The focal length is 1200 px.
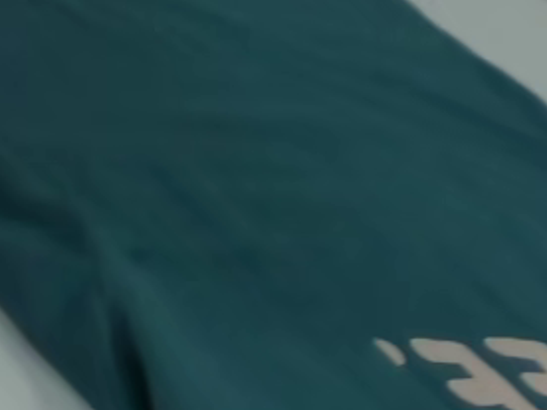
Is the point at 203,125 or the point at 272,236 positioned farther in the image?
the point at 203,125

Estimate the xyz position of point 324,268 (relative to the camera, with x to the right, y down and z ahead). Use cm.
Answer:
(1.8, 2.3, 43.9)

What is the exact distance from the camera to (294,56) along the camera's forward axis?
2.176 ft

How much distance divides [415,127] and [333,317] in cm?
24.6

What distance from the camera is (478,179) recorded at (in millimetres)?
602

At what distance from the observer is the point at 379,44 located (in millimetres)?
754

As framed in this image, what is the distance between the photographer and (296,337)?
38.3 centimetres

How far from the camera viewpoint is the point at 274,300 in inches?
15.78

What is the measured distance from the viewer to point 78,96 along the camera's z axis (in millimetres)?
489

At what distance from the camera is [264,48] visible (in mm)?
651

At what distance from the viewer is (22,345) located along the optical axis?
0.321m

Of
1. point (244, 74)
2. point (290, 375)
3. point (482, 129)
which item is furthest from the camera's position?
point (482, 129)

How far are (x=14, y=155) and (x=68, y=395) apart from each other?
128mm

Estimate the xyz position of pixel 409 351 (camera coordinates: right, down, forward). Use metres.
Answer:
(0.045, 0.049, 0.406)

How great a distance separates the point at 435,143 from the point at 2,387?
363 millimetres

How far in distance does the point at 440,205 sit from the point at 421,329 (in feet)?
0.435

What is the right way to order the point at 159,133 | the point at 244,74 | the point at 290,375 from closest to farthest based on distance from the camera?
the point at 290,375 < the point at 159,133 < the point at 244,74

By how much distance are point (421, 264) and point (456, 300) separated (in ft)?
0.079

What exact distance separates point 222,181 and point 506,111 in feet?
0.993

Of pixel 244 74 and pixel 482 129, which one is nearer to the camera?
pixel 244 74

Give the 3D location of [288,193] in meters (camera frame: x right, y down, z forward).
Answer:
(0.006, -0.005, 0.490)

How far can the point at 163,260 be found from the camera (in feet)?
1.287

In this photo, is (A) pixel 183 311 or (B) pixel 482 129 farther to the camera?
(B) pixel 482 129
